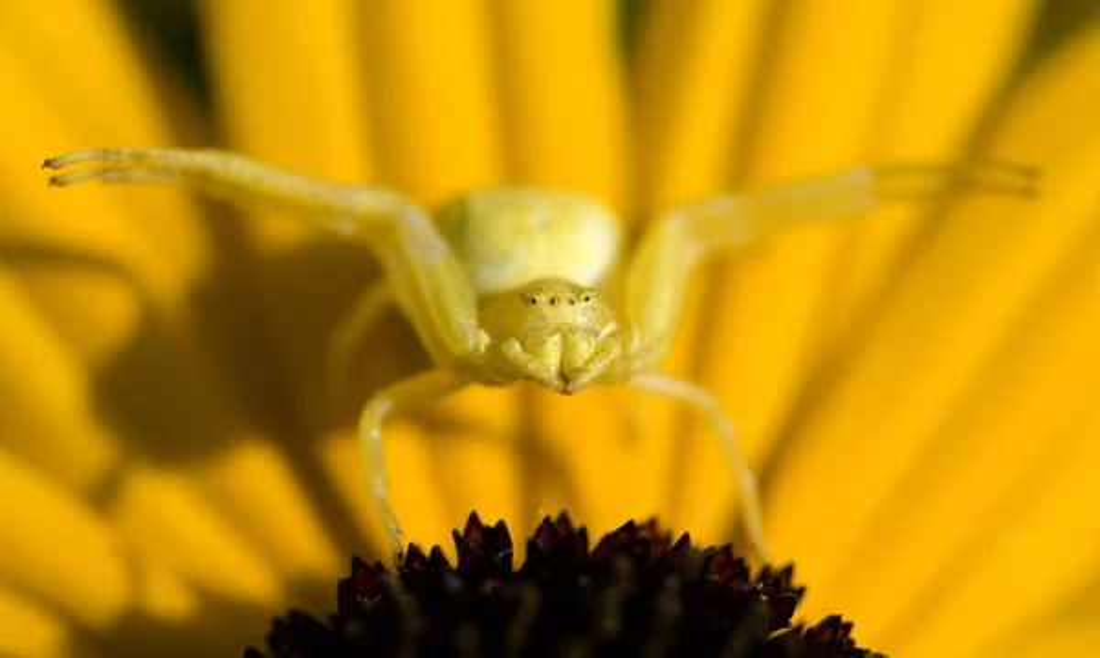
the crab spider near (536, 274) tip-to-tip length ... 0.8 inches
